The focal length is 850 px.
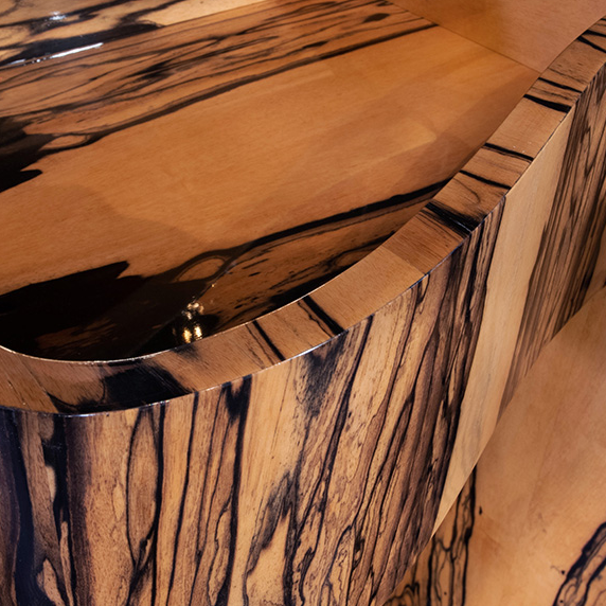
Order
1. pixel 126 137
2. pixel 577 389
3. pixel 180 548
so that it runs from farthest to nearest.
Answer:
pixel 577 389 > pixel 126 137 > pixel 180 548

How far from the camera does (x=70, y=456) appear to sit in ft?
0.69

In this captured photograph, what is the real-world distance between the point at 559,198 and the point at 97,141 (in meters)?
0.22

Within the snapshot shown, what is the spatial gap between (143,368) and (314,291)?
0.18 ft

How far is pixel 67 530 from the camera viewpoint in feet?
0.76

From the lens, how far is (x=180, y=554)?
0.84 ft

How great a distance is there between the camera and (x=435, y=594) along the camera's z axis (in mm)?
737

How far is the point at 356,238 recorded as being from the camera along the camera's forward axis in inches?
14.4

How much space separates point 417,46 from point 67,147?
0.24 meters

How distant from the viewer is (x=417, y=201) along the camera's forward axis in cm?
39

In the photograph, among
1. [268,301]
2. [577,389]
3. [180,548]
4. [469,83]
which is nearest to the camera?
[180,548]

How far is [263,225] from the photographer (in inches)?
14.5

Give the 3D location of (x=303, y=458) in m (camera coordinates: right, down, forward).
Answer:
(0.00, 0.05, 0.26)

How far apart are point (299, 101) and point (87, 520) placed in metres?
0.29

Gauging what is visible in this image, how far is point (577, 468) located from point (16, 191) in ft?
1.46

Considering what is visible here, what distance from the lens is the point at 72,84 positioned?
0.45 metres

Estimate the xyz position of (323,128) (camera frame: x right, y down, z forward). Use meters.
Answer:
(0.01, -0.09, 0.44)

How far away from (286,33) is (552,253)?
0.81 feet

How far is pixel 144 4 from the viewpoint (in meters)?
0.49

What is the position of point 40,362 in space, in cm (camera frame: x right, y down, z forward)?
(-7, 2, 22)

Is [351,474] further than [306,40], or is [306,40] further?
[306,40]

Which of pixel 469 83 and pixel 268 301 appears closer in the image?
pixel 268 301

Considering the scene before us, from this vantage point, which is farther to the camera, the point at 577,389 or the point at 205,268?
the point at 577,389
